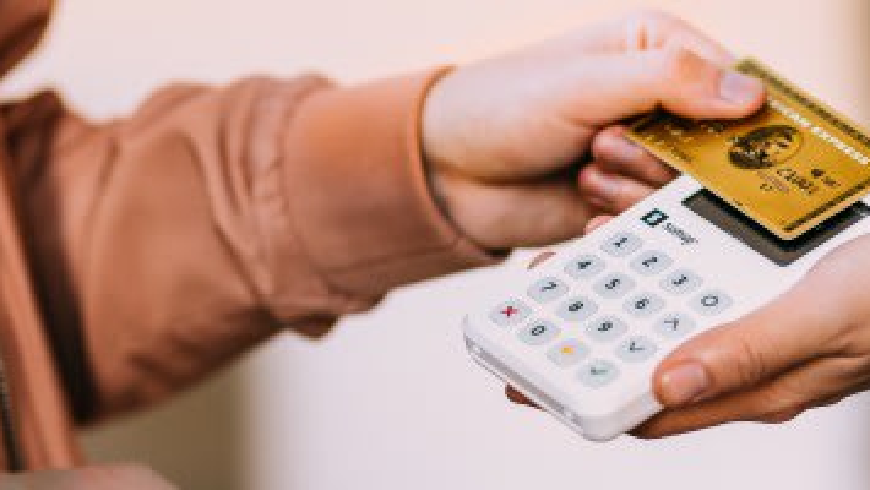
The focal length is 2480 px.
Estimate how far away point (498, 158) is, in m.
0.93
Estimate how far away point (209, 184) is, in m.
0.99
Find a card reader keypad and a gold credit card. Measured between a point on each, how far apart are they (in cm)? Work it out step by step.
Card reader keypad: pixel (611, 309), depth: about 81.5 cm
Gold credit card: pixel (775, 158), depth: about 86.3 cm
Difference across the image: about 8.0 cm
Depth difference = 86.3 - 81.5 = 4.8 cm
Total distance = sqrt(difference across the image^2 + depth difference^2) = sqrt(8.0^2 + 4.8^2) = 9.3 cm
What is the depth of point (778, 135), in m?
0.88
